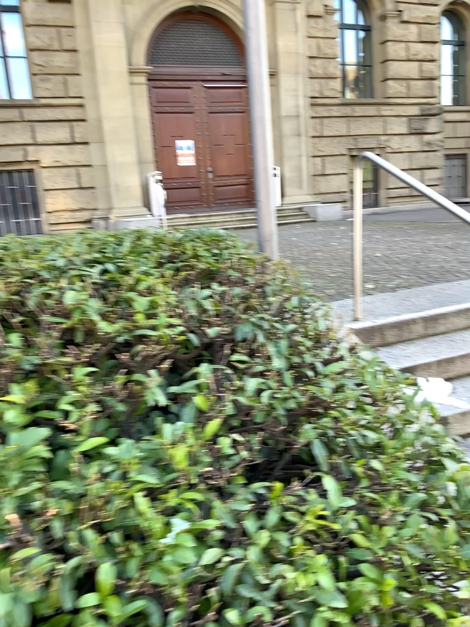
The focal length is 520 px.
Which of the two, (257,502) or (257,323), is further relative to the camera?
(257,323)

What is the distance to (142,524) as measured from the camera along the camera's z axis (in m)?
1.16

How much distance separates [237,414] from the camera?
147cm

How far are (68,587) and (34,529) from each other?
7.4 inches

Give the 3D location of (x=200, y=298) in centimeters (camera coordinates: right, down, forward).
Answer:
(-12, -3, 190)

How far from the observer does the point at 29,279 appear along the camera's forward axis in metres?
1.87

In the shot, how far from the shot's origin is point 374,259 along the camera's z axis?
4812 mm

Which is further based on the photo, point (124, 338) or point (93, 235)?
point (93, 235)

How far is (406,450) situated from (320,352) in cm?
47

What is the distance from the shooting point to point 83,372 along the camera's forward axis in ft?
4.87

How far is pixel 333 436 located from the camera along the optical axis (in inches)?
57.6

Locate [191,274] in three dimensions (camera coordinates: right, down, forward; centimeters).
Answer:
(-17, -13, 209)

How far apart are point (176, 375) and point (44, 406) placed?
41 cm

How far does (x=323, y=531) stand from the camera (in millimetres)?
1178

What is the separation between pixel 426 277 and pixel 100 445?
3.51 m

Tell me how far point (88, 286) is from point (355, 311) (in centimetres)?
179

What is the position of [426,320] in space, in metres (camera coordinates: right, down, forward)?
(1.17, 0.09, 3.15)

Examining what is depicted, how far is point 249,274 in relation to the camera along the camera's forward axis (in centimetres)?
210

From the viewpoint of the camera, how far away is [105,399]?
152 centimetres

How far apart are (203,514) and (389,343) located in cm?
211

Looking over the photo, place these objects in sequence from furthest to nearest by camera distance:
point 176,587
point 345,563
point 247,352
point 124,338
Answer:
point 247,352 > point 124,338 > point 345,563 > point 176,587

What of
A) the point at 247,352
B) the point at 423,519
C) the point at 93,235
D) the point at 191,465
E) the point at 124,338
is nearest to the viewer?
the point at 191,465

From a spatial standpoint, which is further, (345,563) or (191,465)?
(191,465)
